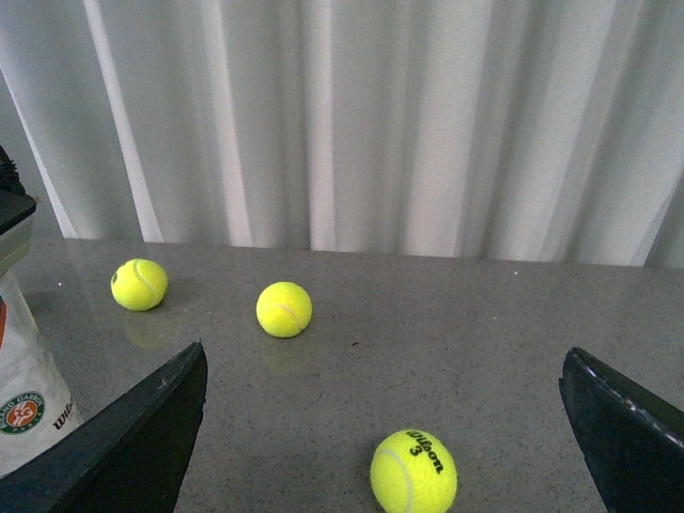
In this photo, of point (x=437, y=68) and point (x=432, y=382), the more distant one is point (x=437, y=68).
Of point (x=151, y=251) and point (x=137, y=75), nearest the camera position is point (x=137, y=75).
The distance between the camera and point (x=370, y=361) comes out to 49.7 centimeters.
Point (x=494, y=335) is at a depth of 54.5 centimeters.
From the lens, point (x=39, y=307) is about 57.5 centimeters away.
